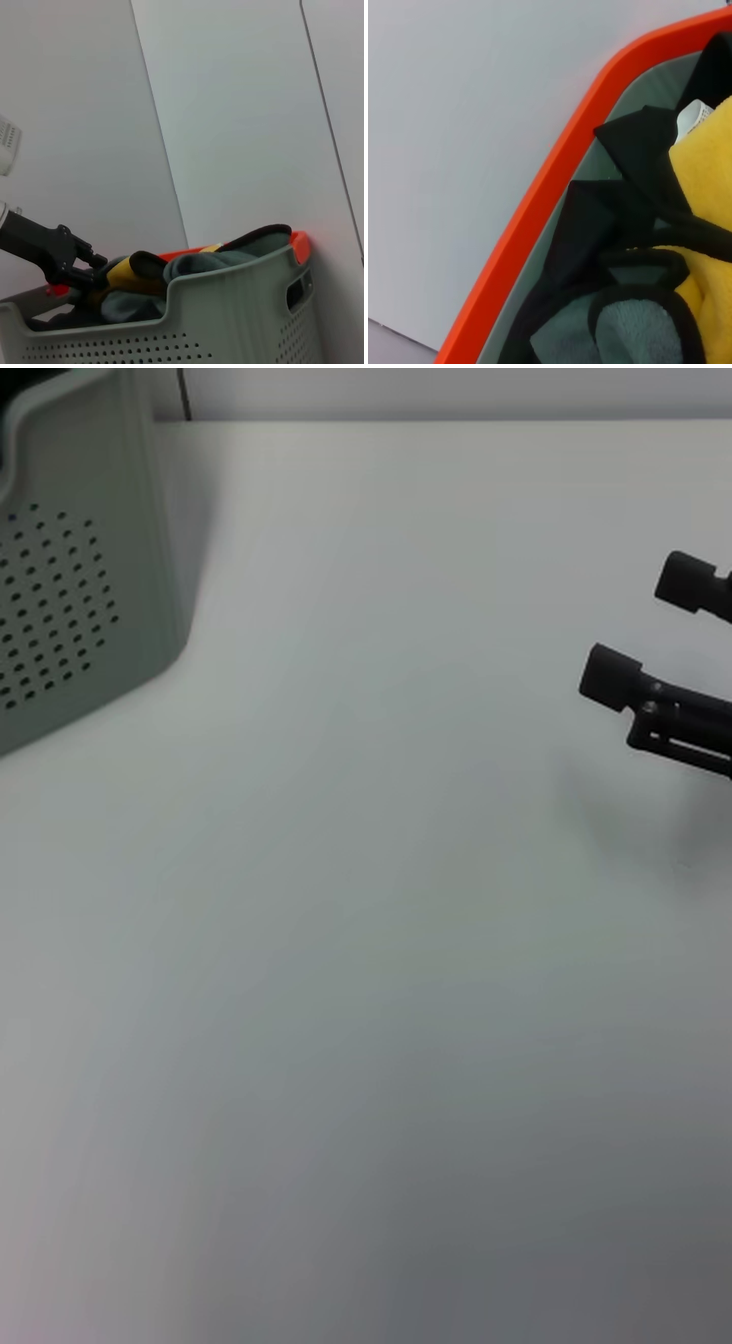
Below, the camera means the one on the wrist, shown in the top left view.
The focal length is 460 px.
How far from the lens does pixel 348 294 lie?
55.7 centimetres

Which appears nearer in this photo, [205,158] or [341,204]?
[341,204]

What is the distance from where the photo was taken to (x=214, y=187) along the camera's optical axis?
0.749 m

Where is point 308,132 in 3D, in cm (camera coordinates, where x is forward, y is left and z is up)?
(57.2, -15.7, 6.2)

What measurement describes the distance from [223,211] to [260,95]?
8.07 inches

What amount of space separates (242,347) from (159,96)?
0.532 meters

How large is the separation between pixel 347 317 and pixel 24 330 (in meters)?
0.377

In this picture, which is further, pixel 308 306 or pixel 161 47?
pixel 161 47

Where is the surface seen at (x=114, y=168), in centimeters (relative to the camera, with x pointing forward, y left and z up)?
(79.1, 11.5, 2.4)

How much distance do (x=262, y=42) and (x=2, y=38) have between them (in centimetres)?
39.8

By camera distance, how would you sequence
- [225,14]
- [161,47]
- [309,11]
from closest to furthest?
[309,11] → [225,14] → [161,47]

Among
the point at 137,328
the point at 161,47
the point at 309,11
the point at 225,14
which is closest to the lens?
the point at 137,328

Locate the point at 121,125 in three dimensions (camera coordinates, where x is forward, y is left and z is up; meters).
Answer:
(0.807, 0.107, 0.099)

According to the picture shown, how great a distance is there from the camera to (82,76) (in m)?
0.779

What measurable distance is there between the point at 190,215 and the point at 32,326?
36.9 cm

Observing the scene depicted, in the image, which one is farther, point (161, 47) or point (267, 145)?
point (161, 47)

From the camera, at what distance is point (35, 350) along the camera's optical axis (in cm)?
49.7

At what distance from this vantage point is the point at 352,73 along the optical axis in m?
0.507

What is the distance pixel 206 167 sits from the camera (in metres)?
0.756

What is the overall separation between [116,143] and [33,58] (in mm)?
187

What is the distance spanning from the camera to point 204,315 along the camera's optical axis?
16.01 inches

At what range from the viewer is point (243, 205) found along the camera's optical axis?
2.281ft

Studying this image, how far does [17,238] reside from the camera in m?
0.489
